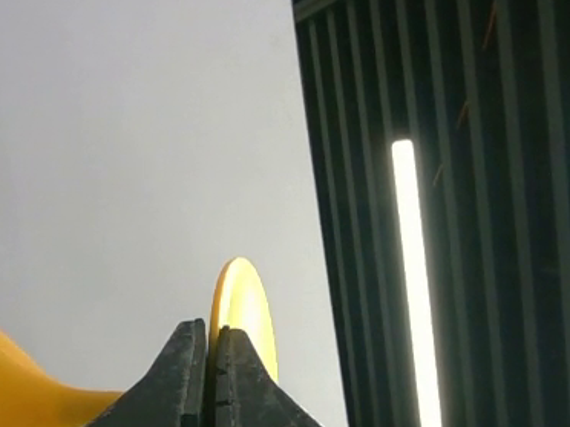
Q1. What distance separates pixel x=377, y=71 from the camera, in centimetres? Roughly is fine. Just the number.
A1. 259

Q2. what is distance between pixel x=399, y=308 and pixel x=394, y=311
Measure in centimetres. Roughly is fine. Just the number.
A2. 4

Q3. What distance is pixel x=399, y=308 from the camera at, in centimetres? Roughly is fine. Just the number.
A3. 272

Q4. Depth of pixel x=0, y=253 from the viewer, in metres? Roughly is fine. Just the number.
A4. 0.77

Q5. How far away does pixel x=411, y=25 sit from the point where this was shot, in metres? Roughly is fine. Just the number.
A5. 2.38

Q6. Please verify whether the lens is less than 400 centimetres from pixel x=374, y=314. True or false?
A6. True

